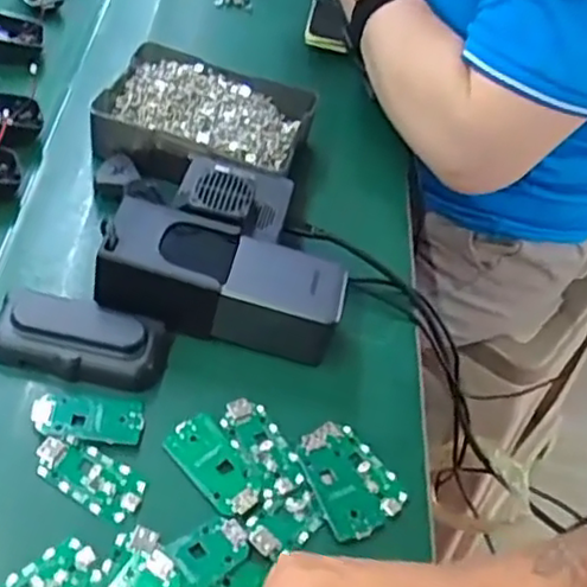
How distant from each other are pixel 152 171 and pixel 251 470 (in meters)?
0.266

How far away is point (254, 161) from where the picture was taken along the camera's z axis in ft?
1.922

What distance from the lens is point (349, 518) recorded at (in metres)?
0.431

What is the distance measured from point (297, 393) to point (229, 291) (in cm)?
8.4

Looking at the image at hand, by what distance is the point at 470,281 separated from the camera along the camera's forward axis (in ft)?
2.520

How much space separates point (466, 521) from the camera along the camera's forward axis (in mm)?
607

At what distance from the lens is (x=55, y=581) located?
0.375 m

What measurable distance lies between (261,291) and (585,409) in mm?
1080

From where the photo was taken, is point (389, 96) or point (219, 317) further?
point (389, 96)

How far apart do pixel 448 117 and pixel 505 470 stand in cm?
26.5

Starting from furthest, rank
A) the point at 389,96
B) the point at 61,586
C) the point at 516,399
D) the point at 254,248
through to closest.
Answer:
1. the point at 516,399
2. the point at 389,96
3. the point at 254,248
4. the point at 61,586

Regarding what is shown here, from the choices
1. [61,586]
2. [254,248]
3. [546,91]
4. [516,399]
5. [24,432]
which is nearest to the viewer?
[61,586]

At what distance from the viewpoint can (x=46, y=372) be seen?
452 mm

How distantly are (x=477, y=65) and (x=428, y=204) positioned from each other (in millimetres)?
217

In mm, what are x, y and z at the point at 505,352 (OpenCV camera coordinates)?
(234, 66, 864)

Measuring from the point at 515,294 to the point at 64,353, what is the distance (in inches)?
19.38

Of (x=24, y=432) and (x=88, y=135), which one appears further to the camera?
(x=88, y=135)

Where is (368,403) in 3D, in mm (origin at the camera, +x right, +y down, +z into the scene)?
(48, 72, 497)

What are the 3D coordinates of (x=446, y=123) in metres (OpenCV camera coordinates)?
(0.115, -0.129, 0.581)

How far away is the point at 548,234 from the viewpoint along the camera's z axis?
75.0 centimetres

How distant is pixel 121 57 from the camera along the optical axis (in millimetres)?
659

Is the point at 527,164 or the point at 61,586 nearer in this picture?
the point at 61,586

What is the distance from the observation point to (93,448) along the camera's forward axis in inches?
16.76
